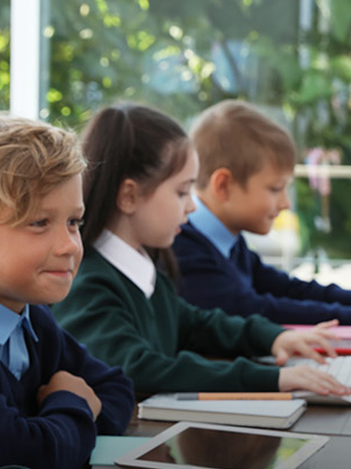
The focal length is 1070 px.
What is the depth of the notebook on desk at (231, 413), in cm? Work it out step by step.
Opposite edges: (137, 407), (301, 414)
True size parallel to the image plane ≈ 24.8 cm
Size in the image = √((301 − 137)² + (414 − 407)²) = 164 px
Depth = focal length × true size / size in the image = 1070 × 24.8 / 164 = 161.8 cm
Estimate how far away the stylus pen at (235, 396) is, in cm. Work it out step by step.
Opposite edges: (174, 396), (295, 396)
True size parallel to the image plane ≈ 19.1 cm
Size in the image = 295 − 174 = 121 px
Depth = focal length × true size / size in the image = 1070 × 19.1 / 121 = 168.9 cm
